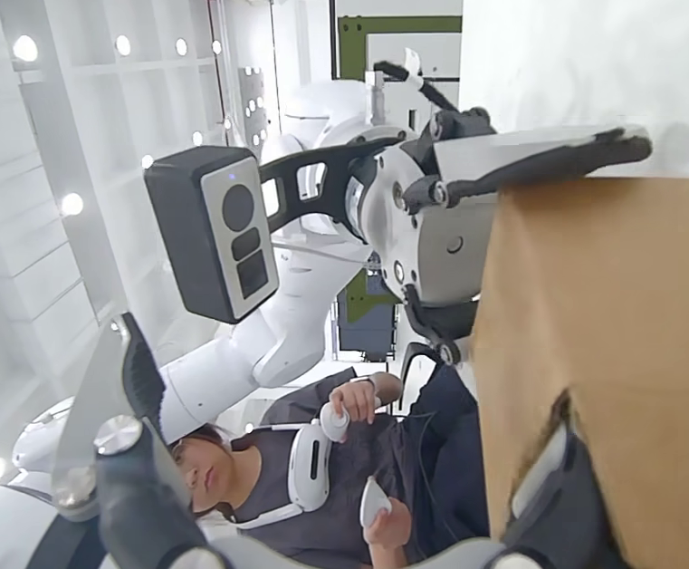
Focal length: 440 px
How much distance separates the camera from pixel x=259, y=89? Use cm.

714.7 cm.

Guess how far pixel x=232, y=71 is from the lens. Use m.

7.133 m.

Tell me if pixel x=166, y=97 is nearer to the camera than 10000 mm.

Yes.

